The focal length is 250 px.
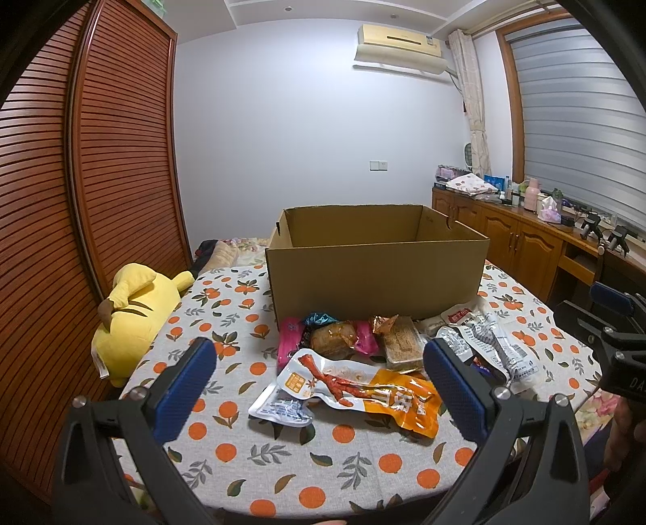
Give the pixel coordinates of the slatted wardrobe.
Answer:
[81,202]

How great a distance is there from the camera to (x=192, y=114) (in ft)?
5.622

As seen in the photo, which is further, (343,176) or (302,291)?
(343,176)

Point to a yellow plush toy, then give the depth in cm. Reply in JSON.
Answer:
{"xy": [129, 315], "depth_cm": 43.9}

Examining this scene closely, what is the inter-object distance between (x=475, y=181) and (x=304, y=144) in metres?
1.526

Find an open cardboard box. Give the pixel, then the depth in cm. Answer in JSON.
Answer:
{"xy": [376, 275], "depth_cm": 30.1}

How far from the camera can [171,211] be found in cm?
110.0

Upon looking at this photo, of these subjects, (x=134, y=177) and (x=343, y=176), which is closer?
(x=134, y=177)

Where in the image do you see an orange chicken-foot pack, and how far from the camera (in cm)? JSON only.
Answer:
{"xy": [363, 392], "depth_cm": 22.1}

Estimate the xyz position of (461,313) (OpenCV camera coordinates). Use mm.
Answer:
(197, 63, 306)

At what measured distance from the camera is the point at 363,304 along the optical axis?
0.321 m

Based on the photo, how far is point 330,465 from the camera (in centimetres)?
16.3

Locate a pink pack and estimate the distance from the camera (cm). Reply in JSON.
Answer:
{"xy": [289, 339], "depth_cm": 28.7}

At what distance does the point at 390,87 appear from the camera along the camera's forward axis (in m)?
1.805

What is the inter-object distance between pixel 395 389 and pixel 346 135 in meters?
2.203

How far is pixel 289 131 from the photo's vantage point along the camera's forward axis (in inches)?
75.59

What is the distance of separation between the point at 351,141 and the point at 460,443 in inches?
89.22

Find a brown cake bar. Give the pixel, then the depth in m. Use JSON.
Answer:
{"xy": [400, 343], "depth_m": 0.277}

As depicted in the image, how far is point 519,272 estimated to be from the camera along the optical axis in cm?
123.1

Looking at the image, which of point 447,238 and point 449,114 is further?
point 449,114

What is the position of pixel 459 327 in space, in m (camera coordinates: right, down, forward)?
(0.183, 0.078, 0.287)

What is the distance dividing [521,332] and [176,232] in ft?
4.650

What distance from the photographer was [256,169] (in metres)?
2.025
